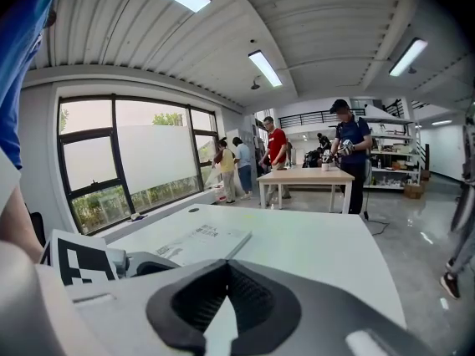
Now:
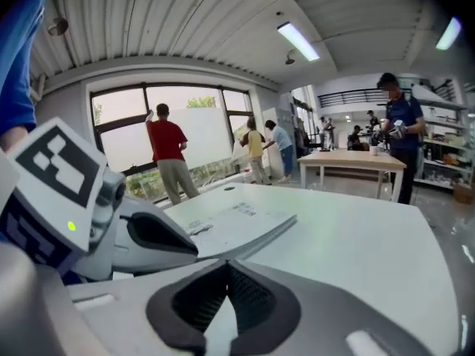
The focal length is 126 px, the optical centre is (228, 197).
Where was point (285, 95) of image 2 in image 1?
[248, 117]
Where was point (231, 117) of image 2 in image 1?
[196, 136]
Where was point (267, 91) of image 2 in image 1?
[232, 113]
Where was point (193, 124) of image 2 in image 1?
[159, 141]
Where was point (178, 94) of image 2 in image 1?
[146, 109]
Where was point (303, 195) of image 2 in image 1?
[261, 215]
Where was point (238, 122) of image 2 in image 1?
[203, 141]
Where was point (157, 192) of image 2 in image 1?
[118, 212]
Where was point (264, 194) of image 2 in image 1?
[226, 215]
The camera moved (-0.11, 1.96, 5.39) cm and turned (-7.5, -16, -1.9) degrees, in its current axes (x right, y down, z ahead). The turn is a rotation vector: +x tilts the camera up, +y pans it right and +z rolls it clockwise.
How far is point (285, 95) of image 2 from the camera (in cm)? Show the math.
Same point in image 1: (248, 117)
Lens distortion: too large to triangulate
Depth by eye ≈ 349.7 cm
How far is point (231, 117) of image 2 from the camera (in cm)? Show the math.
Same point in image 1: (196, 136)
Lens distortion: too large to triangulate
Depth by eye ≈ 277.1 cm
